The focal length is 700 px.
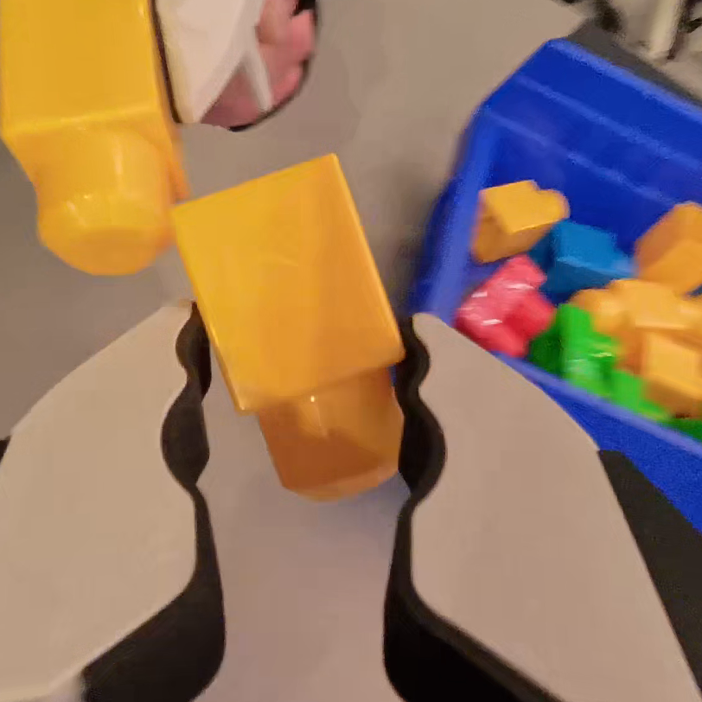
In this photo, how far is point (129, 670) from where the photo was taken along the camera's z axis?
0.065m

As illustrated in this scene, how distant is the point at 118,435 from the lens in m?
0.092

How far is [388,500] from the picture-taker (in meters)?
0.330

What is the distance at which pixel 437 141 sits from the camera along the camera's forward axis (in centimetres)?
46.4

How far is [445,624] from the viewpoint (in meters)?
0.071

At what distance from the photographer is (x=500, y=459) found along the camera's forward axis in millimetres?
93

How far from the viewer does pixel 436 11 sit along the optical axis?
535mm
